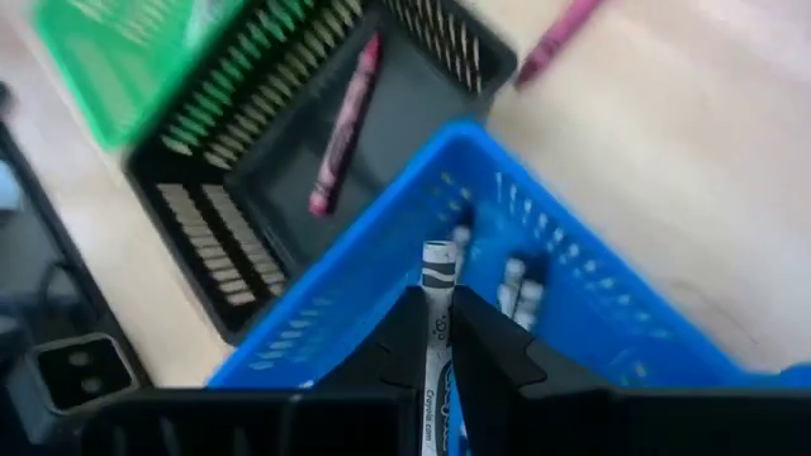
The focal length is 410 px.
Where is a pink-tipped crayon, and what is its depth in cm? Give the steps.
Pixel: (345, 131)
Endpoints: (317, 214), (377, 33)
Apparent span = √((377 − 317)² + (214 − 33)²) = 191 px
Physical span ≈ 9.5 cm
Distance = focal length × physical span / apparent span = 410 × 9.5 / 191 = 20.4 cm
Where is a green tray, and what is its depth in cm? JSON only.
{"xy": [124, 44], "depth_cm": 25.5}
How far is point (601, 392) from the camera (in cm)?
4.2
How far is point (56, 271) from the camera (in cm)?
28.7
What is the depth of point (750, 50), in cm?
15.2
